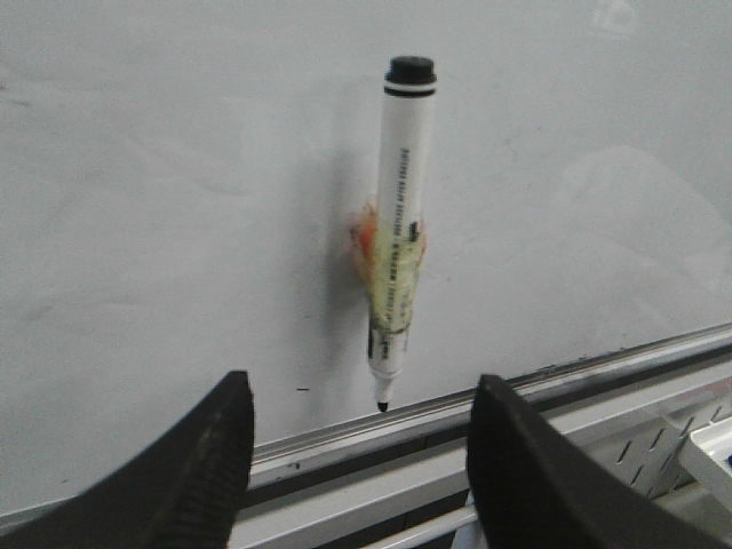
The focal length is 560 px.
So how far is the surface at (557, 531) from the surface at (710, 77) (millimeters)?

241

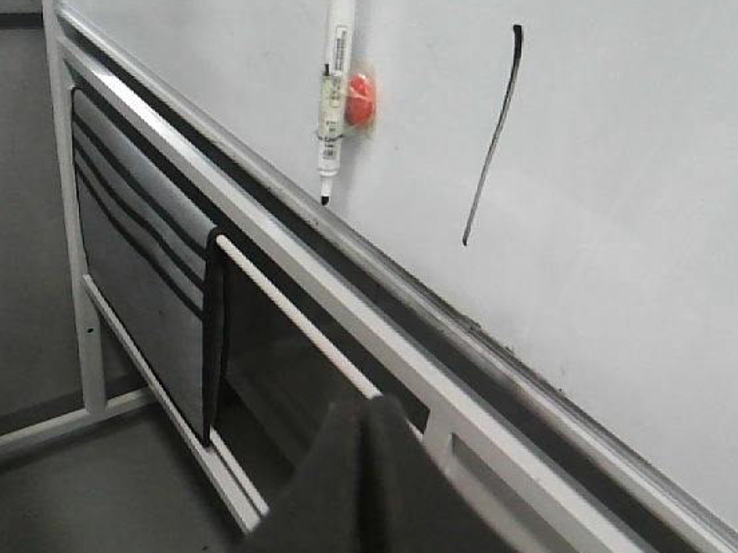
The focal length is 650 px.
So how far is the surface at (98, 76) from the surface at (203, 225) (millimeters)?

262

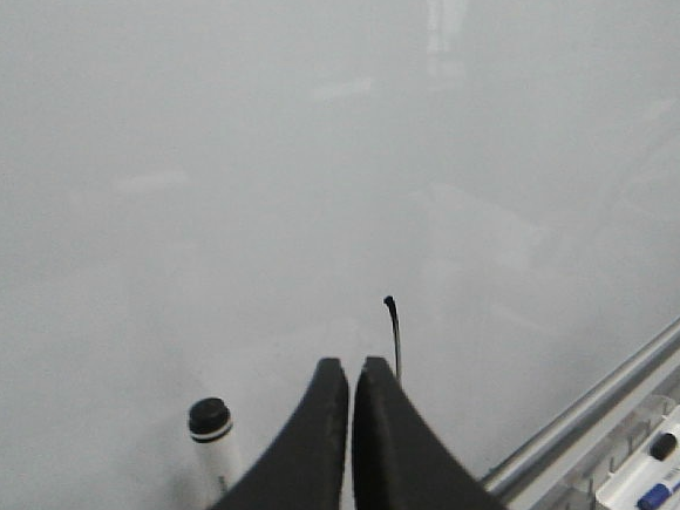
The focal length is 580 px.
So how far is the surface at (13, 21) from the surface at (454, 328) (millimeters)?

236

